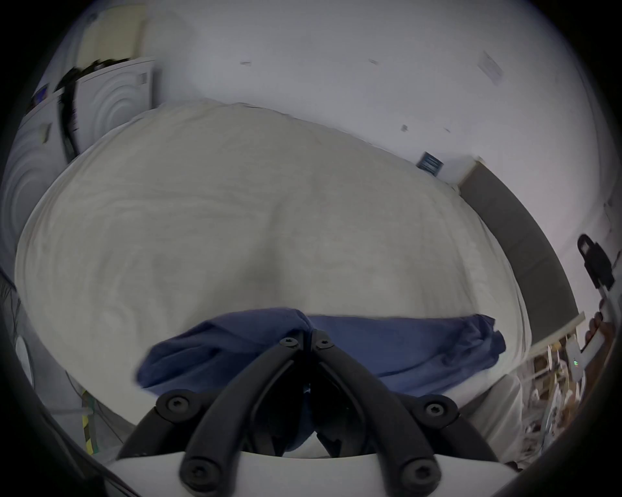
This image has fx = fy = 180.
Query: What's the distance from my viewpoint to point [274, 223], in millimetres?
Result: 317
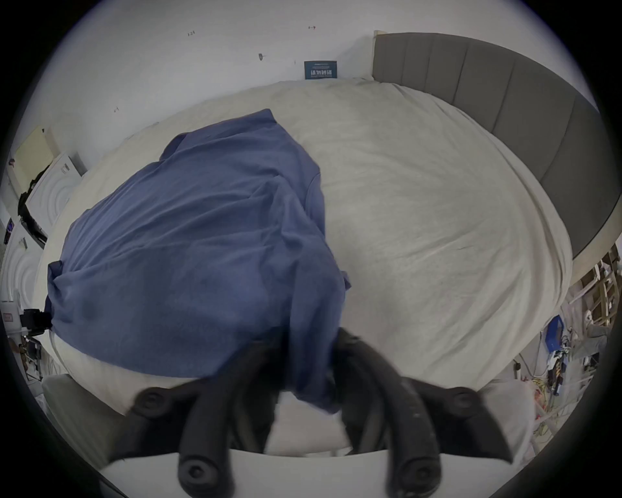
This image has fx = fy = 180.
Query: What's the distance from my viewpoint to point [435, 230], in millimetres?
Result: 144
